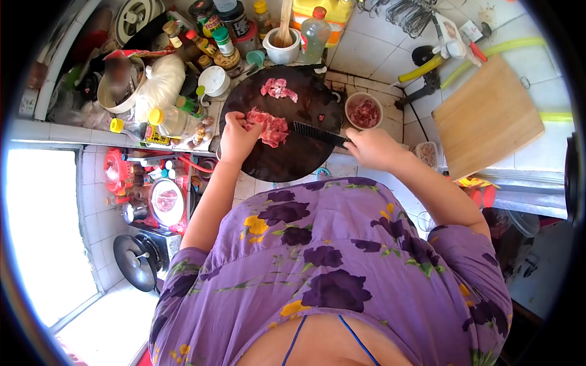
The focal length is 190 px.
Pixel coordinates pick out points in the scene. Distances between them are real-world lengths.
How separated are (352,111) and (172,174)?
0.833 metres

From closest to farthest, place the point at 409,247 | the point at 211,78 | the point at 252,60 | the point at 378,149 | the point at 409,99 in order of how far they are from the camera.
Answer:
the point at 409,247, the point at 378,149, the point at 211,78, the point at 252,60, the point at 409,99

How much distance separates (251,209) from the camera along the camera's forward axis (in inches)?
10.21

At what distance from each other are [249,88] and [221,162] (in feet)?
0.768

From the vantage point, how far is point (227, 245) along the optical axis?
8.67 inches

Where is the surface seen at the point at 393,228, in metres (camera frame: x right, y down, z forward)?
(0.123, 0.060, 0.205)

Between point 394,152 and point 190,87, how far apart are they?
19.81 inches

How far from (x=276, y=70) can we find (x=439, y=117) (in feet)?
1.699

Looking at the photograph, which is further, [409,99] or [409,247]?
[409,99]

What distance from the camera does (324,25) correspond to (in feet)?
1.091

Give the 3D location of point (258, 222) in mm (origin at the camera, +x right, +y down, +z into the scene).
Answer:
(-46, 55, 237)

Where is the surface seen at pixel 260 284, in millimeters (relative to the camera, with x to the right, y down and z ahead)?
(-35, 111, 175)

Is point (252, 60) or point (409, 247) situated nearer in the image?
point (409, 247)

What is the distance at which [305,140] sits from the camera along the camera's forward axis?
46.5 centimetres

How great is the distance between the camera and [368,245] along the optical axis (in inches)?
7.47

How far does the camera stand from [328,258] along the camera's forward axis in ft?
0.630

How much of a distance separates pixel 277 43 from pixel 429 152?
59.3 centimetres

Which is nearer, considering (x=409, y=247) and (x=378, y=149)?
(x=409, y=247)

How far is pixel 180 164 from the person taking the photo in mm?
790

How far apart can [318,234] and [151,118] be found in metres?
0.444

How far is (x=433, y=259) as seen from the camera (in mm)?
158

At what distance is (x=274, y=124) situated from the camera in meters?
0.451

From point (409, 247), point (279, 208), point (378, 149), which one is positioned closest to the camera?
point (409, 247)
